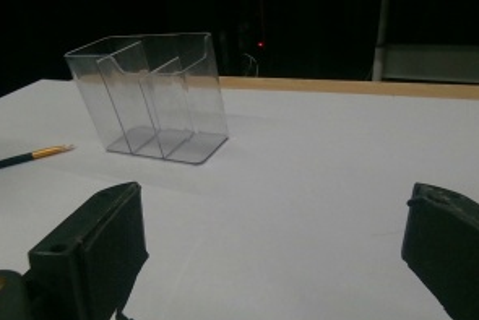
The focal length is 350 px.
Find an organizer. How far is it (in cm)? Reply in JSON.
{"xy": [145, 77], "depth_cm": 28.4}
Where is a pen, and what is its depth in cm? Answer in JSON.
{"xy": [52, 150], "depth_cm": 38.3}
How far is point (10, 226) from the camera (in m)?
0.284
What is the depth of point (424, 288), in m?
0.190
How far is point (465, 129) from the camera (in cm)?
31.1
